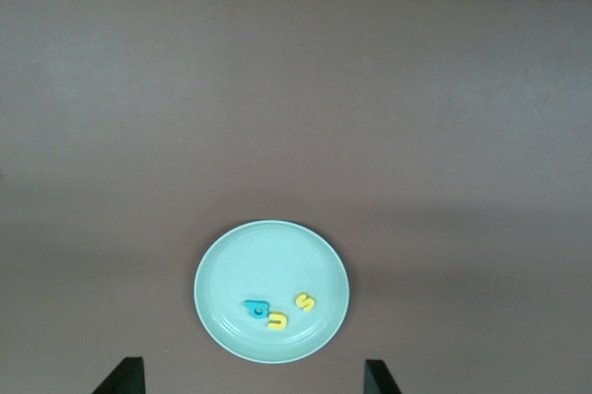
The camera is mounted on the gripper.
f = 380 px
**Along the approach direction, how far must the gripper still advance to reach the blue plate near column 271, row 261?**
12.9 in along the approach axis.

